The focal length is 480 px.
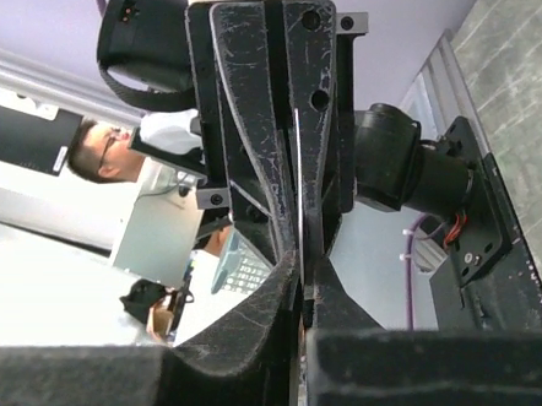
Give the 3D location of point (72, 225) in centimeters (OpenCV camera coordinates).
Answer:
(-121.6, 13.7, 313.4)

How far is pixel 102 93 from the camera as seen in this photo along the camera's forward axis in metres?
0.79

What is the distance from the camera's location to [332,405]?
0.03 meters

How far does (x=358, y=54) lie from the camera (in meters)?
0.70

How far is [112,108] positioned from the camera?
0.78 m

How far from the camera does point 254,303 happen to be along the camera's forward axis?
102 millimetres

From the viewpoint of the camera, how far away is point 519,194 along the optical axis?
39.2 centimetres

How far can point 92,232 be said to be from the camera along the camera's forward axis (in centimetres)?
313.8

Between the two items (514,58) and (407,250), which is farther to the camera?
(407,250)

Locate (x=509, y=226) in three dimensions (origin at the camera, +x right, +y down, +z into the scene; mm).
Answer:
(202, 20, 388)

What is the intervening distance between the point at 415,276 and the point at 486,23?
312 mm

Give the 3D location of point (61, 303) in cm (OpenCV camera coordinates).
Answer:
(-123.4, 59.9, 301.7)

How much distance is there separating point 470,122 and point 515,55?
3.22 inches

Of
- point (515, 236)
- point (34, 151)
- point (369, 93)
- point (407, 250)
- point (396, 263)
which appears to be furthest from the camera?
point (34, 151)

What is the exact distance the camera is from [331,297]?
0.10 meters

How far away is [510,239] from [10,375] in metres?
0.41

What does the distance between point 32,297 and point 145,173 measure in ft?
7.82

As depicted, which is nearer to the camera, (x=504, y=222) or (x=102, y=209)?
(x=504, y=222)

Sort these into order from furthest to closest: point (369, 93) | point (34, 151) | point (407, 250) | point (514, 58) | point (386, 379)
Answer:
point (34, 151) > point (369, 93) > point (407, 250) > point (514, 58) > point (386, 379)

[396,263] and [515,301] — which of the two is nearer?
[515,301]

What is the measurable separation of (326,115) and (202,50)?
61 mm

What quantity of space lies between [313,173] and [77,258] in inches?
127.64

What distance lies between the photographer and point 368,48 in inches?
27.33
